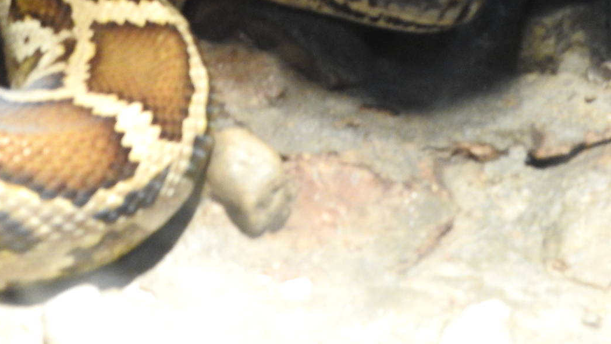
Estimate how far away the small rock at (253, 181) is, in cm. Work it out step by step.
Endpoints: (248, 130), (248, 235)
Actual span: about 4.3 cm
Span in pixels = 235 - 130 = 105 px
Focal length: about 2810 px
Depth = focal length * actual span / span in pixels = 2810 * 4.3 / 105 = 115.1 cm
